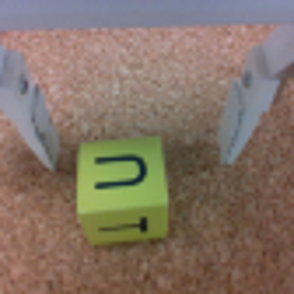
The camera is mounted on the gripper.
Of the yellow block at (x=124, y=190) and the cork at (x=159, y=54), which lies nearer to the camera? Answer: the yellow block
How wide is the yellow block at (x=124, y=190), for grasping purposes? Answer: I'd put it at 1.4 in.
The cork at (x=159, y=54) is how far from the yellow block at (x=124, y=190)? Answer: The distance is about 5.0 in.
